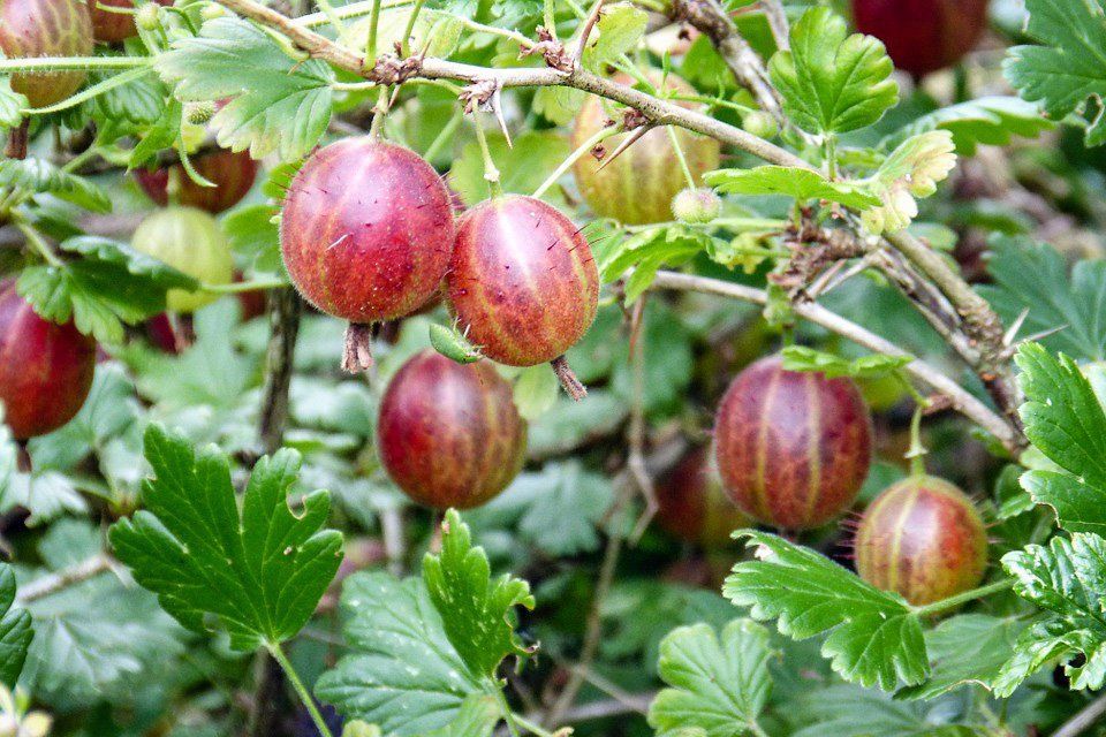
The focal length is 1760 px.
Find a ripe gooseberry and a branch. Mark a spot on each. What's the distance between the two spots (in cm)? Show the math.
Ripe gooseberry: pixel (365, 235), depth ≈ 20.0 cm
Branch: pixel (856, 337), depth ≈ 25.3 cm
Difference in the image plane ≈ 6.6 cm
Depth difference = 25.3 − 20.0 = 5.3 cm
Total distance = √(difference in the image plane² + depth difference²) = √(6.6² + 5.3²) = 8.5 cm
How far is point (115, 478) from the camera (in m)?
0.301
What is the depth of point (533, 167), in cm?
26.9
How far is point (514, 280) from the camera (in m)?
0.205
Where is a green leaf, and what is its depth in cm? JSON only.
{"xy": [228, 542], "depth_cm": 22.9}
